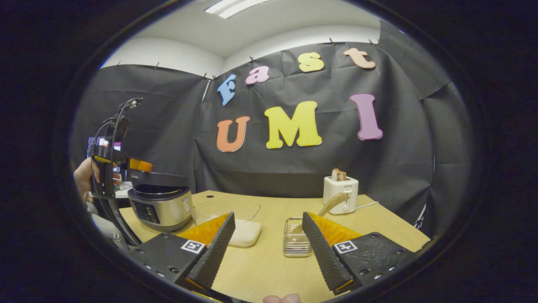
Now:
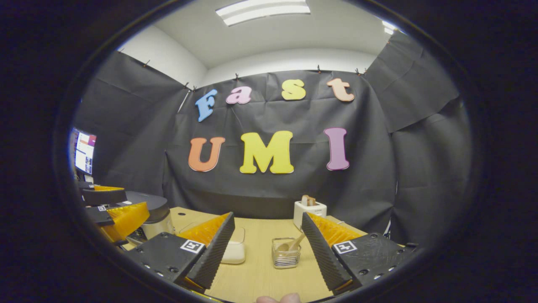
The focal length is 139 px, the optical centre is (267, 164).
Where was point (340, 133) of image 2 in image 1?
[368, 99]
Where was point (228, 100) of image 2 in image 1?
[247, 81]
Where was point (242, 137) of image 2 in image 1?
[265, 113]
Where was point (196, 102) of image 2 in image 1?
[218, 89]
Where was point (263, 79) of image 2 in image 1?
[278, 57]
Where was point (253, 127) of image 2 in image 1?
[275, 102]
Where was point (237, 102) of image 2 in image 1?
[256, 82]
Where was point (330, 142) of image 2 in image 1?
[358, 109]
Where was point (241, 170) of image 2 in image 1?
[267, 145]
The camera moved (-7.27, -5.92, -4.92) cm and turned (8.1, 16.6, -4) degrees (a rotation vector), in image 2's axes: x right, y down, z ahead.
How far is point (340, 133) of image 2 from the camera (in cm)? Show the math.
Same point in image 1: (368, 99)
Lens distortion: too large to triangulate
Estimated depth ≈ 81.6 cm
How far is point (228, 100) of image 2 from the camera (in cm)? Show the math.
Same point in image 1: (247, 81)
Lens distortion: too large to triangulate
Estimated depth ≈ 112.8 cm
